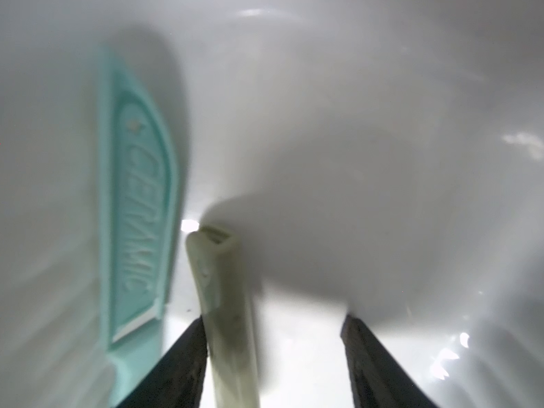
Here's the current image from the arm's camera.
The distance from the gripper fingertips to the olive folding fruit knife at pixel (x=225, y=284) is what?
3.6 cm away.
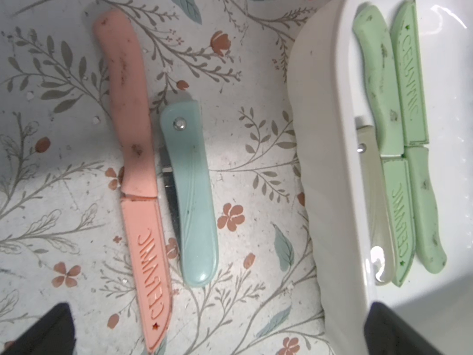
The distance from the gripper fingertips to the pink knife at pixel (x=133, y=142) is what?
8.6 cm away.
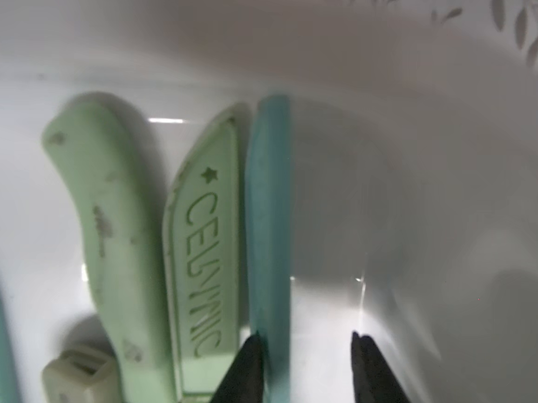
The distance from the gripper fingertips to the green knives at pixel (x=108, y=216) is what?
6.8 cm away.
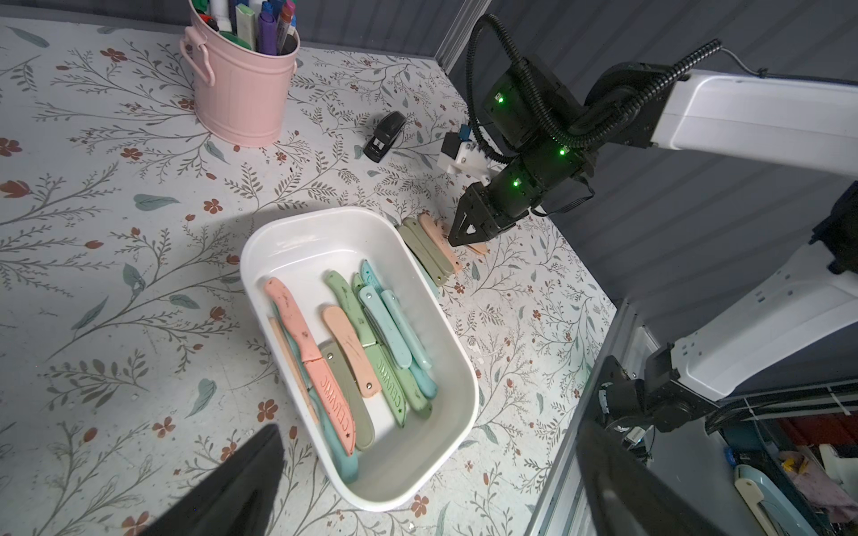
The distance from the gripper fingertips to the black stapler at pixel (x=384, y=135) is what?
43.5 cm away.
